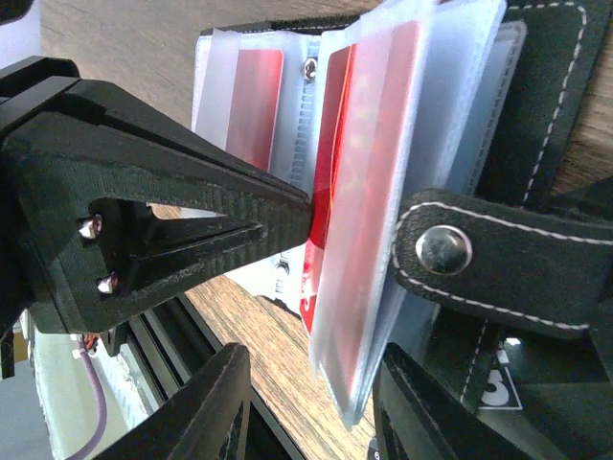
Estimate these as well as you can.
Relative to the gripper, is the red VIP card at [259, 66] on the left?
Yes.

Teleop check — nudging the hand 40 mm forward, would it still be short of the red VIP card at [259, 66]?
Yes.

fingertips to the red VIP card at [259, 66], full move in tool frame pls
18 mm left, then 68 mm up, then 68 mm forward.

